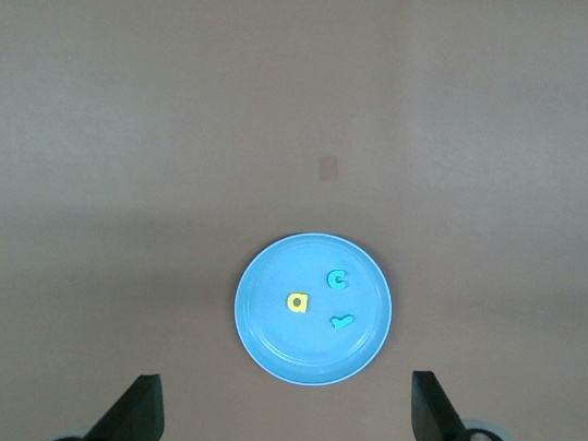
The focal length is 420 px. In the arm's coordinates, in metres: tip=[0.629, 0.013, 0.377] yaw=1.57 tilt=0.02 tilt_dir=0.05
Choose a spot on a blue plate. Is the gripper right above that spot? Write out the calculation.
Blue plate: at (314, 295)
Going straight down, the gripper lands at: (308, 239)
Offset right in the image ~ 0.006 m
Offset up in the image ~ -0.074 m
Image right, in the arm's axes = (cos(yaw), sin(yaw)) = (cos(1.57), sin(1.57)) = (0.001, 1.000)
Image up, in the arm's axes = (-sin(yaw), cos(yaw)) = (-1.000, 0.001)
Move = offset right * image right + offset up * image up = 0.006 * (0.001, 1.000) + (-0.074) * (-1.000, 0.001) = (0.074, 0.006) m
New position = tip + move = (0.629, 0.013) + (0.074, 0.006) = (0.703, 0.019) m
Distance to move = sqrt(0.074**2 + 0.006**2) = 0.074 m
Lined up (within 0.02 m)? 0.074 >= 0.02, so no
